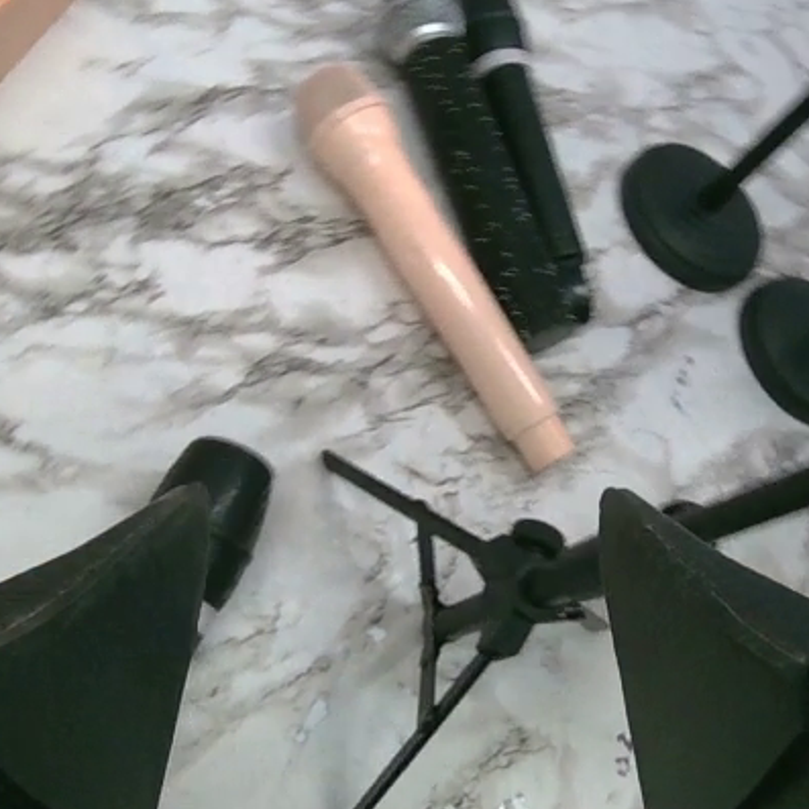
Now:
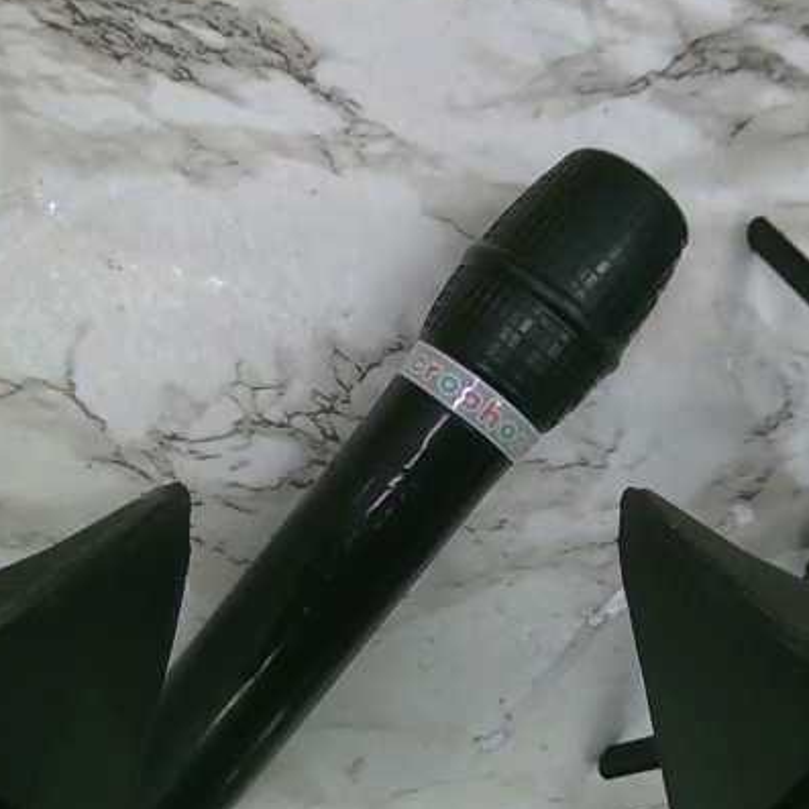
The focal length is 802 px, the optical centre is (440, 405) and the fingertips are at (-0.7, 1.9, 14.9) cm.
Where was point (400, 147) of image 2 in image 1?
[82, 467]
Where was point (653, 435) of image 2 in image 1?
[301, 600]
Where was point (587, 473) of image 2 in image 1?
[265, 638]
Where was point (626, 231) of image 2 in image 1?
[237, 478]
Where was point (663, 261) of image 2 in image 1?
[259, 489]
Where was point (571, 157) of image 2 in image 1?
[190, 446]
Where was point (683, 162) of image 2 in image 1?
[268, 430]
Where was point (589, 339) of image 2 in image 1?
[226, 543]
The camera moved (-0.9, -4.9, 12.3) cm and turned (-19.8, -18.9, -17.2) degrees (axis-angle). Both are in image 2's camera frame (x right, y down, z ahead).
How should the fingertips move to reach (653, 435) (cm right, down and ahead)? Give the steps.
Match in image 1: (301, 600)
Lens distortion: small
Without the rotation = (301, 600) rotated by (19.8, 18.9, 17.2) degrees = (558, 311)
Disparity in y = 311 - 435 = -124 px
Pixels from centre = 311 - 405 = -94 px
Depth = (focal length × move down - pixels from centre × move ahead) / disparity = (802 × (-4.9) - (-94) × 12.3) / (-124) = (-3929.8 - (-1156.2)) / (-124) = -2773.6 / (-124) = 22.4 cm
Right of the camera = (x - centre x) × depth / focal length = (653 - 440) × 22.4 / 802 = 5.9 cm
Down from the camera = (y - centre y) × depth / focal length = (435 - 405) × 22.4 / 802 = 0.8 cm
Offset = (right, down, depth) - fingertips = (5.9, 0.8, 22.4) - (-0.7, 1.9, 14.9) = (6.6, -1.1, 7.5) cm
Between the fingers? no
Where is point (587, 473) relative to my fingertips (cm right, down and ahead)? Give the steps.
Match in image 1: (265, 638)
Lens distortion: small
Without the rotation = (265, 638) rotated by (19.8, 18.9, 17.2) degrees = (516, 335)
Disparity in y = 335 - 473 = -138 px
Pixels from centre = 335 - 405 = -70 px
Depth = (focal length × move down - pixels from centre × move ahead) / disparity = (802 × (-4.9) - (-70) × 12.3) / (-138) = (-3929.8 - (-861)) / (-138) = -3068.8 / (-138) = 22.2 cm
Right of the camera = (x - centre x) × depth / focal length = (587 - 440) × 22.2 / 802 = 4.1 cm
Down from the camera = (y - centre y) × depth / focal length = (473 - 405) × 22.2 / 802 = 1.9 cm
Offset = (right, down, depth) - fingertips = (4.1, 1.9, 22.2) - (-0.7, 1.9, 14.9) = (4.8, 0.0, 7.3) cm
Between the fingers? no
